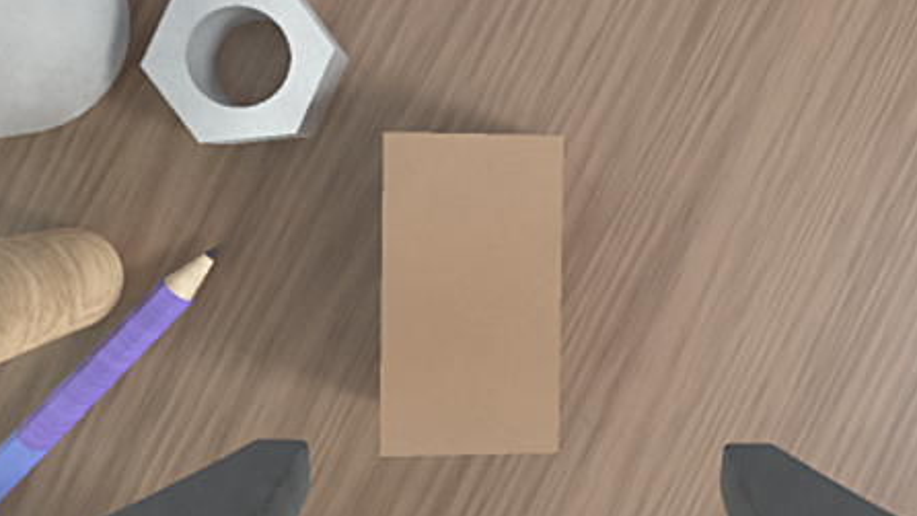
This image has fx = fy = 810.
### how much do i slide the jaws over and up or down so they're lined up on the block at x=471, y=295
left 10mm; up 2mm

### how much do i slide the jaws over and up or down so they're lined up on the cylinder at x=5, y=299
left 84mm; up 10mm

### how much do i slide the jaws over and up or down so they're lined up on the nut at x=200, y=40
left 66mm; up 47mm

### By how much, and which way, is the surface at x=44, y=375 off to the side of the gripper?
left 104mm

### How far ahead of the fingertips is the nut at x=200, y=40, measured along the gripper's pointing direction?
75mm

